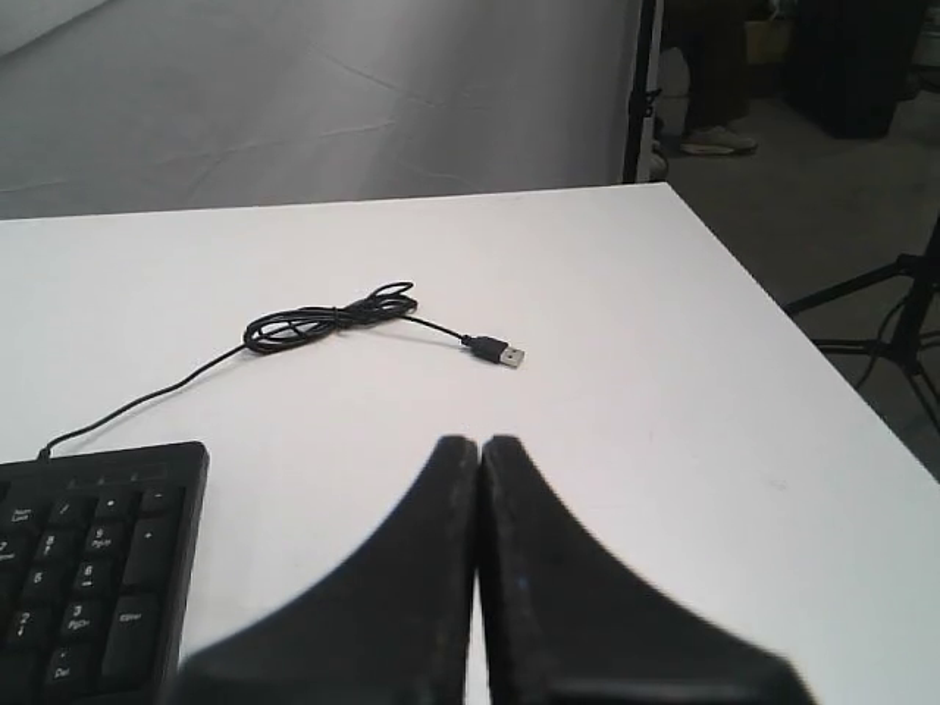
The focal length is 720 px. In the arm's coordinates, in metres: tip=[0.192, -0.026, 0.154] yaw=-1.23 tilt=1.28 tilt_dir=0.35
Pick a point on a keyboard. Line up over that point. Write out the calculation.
Keyboard: at (96, 528)
Going straight down, the gripper lands: below the picture
Gap right in the picture ≈ -0.162 m
Gap up in the picture ≈ 0.123 m
Picture right, in the arm's axes = (cos(yaw), sin(yaw)) = (cos(-1.23), sin(-1.23)) = (0.334, -0.942)
Picture up, in the arm's axes = (-sin(yaw), cos(yaw)) = (0.942, 0.334)
Move = gap right × picture right + gap up × picture up = -0.162 × (0.334, -0.942) + 0.123 × (0.942, 0.334) = (0.062, 0.194) m
Target = tip + move = (0.192, -0.026) + (0.062, 0.194) = (0.254, 0.168) m
Length of the move = √(0.062² + 0.194²) = 0.204 m
Lined up already (within 0.02 m)? 0.204 ≥ 0.02, so no
